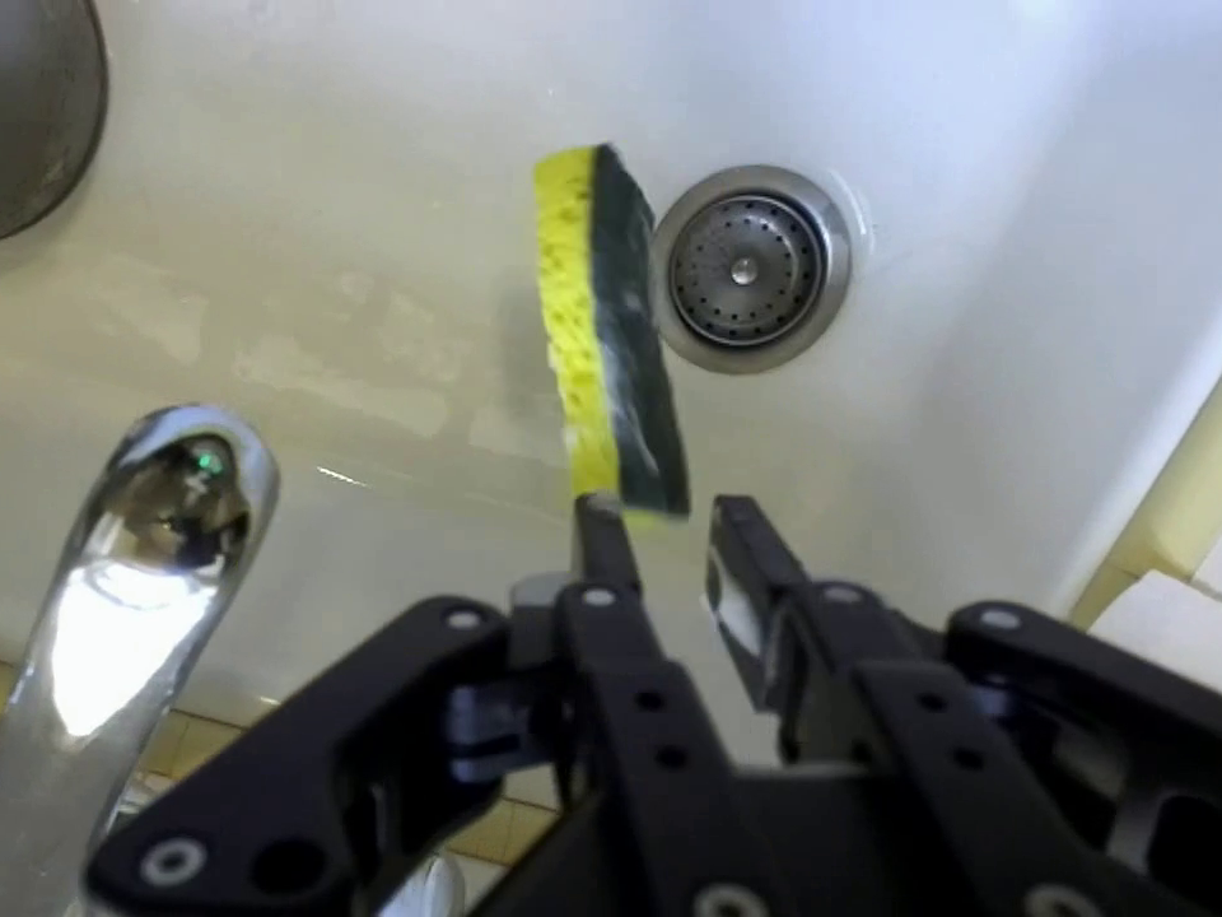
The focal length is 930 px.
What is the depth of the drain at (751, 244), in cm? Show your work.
True size ≈ 11.0 cm
Edge pixels: (751, 167), (751, 371)
Size in the image = 371 − 167 = 204 px
Depth = focal length × true size / size in the image = 930 × 11.0 / 204 = 50.1 cm
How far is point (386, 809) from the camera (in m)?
0.102
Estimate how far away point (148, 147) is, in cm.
48.0
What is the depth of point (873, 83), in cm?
47.0
